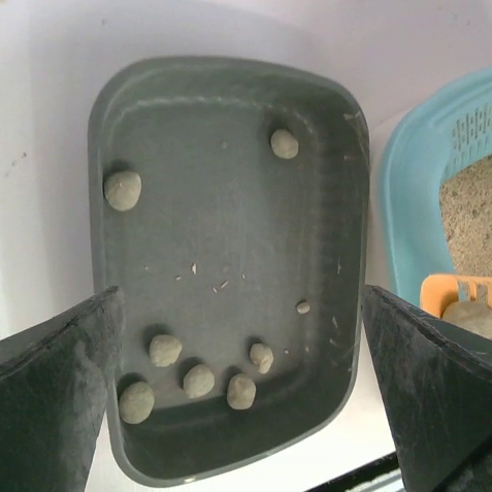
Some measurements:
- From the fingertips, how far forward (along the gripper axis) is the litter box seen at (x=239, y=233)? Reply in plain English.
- Measured along the approach axis, the fingertips are short of the litter box seen at (x=239, y=233) by 185 millimetres.
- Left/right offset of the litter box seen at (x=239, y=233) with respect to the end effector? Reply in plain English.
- Relative to the jaws, the side-to-side position of the litter box seen at (x=239, y=233) is 6 millimetres to the left.
